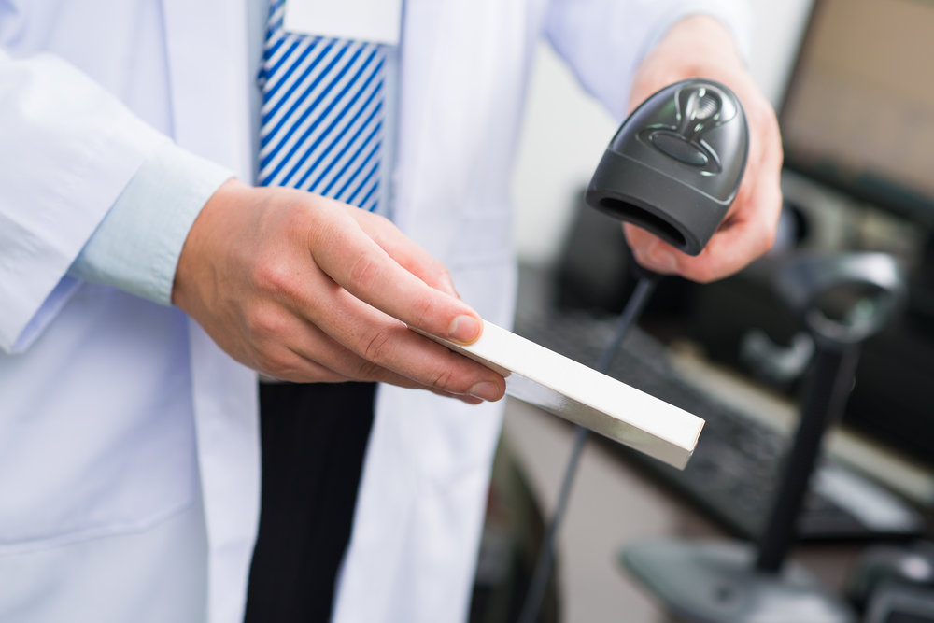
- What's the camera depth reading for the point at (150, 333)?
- I'd estimate 60.5 centimetres.
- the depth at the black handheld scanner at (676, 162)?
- Looks like 53.2 centimetres.
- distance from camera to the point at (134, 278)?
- It's about 53.5 centimetres away.
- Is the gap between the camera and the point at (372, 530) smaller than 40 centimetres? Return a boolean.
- false
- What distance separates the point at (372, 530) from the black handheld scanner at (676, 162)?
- Roughly 29.4 centimetres in a straight line.
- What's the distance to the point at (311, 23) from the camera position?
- 59.8 centimetres.
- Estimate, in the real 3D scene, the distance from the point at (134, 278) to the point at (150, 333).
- About 7.7 centimetres apart.
